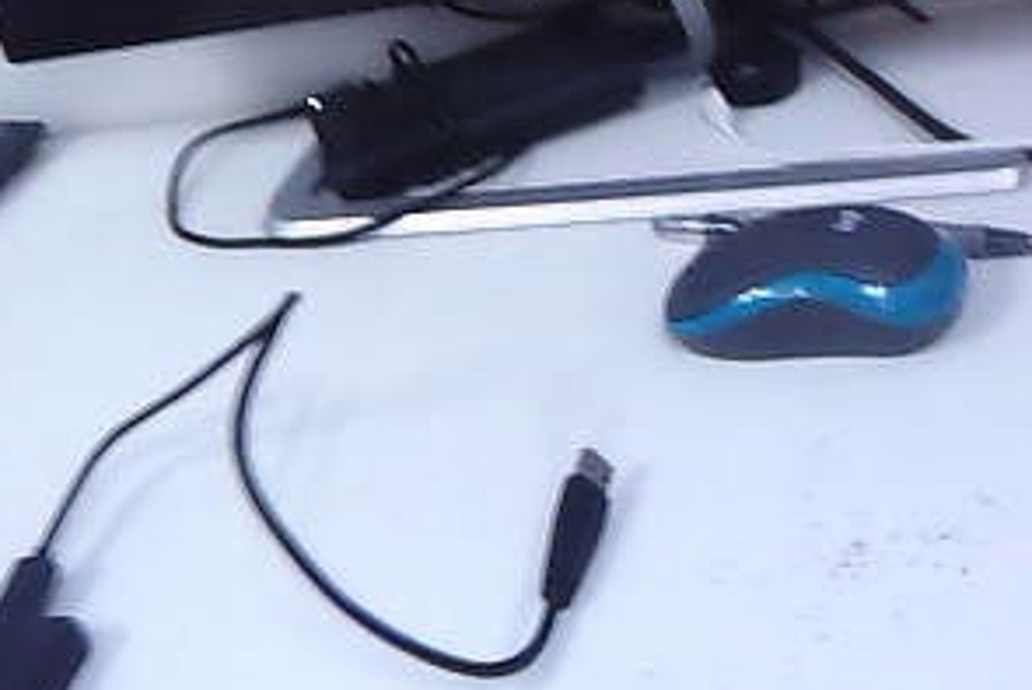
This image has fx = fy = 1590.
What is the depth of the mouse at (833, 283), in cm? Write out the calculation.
Actual span ≈ 9.5 cm
Edge pixels: (673, 283), (970, 283)
Span in the image = 970 - 673 = 297 px
Distance from the camera = focal length * actual span / span in the image = 1590 * 9.5 / 297 = 50.9 cm
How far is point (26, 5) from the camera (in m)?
0.737
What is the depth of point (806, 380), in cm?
50.7
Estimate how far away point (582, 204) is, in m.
0.645
